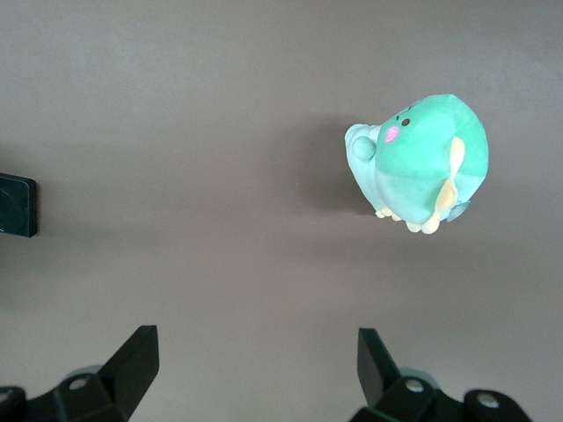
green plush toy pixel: (x=422, y=162)
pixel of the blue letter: not in view
